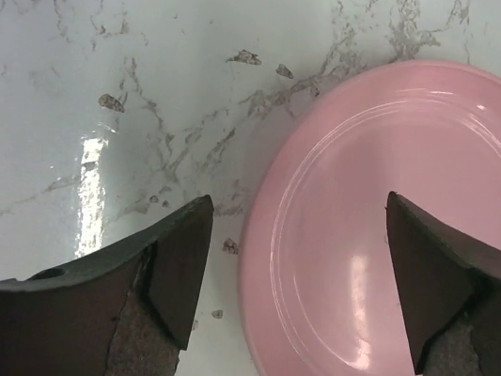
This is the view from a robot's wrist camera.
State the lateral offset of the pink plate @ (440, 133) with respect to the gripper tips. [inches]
3.1 to the right
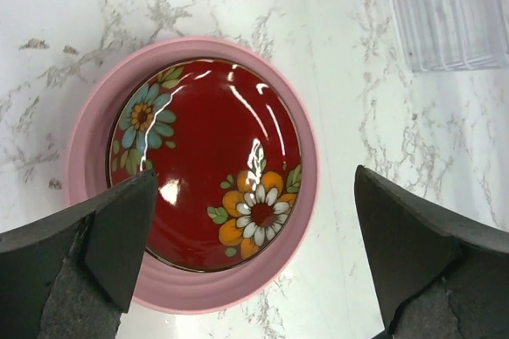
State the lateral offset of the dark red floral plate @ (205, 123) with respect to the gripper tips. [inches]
1.5 to the left
